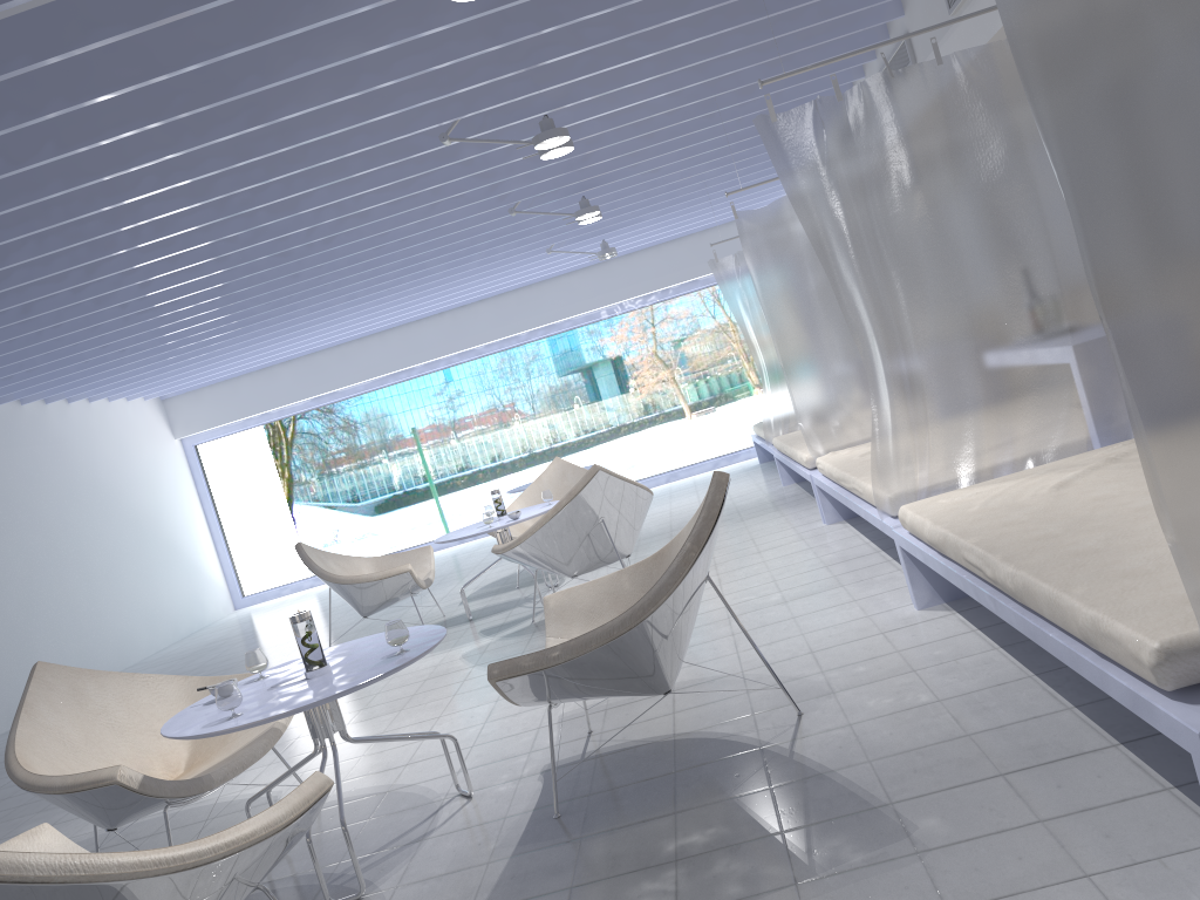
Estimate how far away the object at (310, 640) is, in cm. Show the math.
Opposite edges: (295, 613), (313, 676)
Physical size: about 19.0 cm
Size in pixels = sqrt((313 - 295)^2 + (676 - 613)^2) = 66 px
Focal length: about 1040 px
Distance from the camera = focal length * physical size / size in pixels = 1040 * 19.0 / 66 = 299.4 cm
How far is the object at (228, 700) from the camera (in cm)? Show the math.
Opposite edges: (222, 682), (235, 716)
Physical size: about 9.7 cm
Size in pixels = sqrt((235 - 222)^2 + (716 - 682)^2) = 36 px
Distance from the camera = focal length * physical size / size in pixels = 1040 * 9.7 / 36 = 280.2 cm
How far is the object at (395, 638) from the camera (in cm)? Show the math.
Opposite edges: (400, 619), (400, 652)
Physical size: about 9.3 cm
Size in pixels = 652 - 619 = 33 px
Distance from the camera = focal length * physical size / size in pixels = 1040 * 9.3 / 33 = 293.1 cm
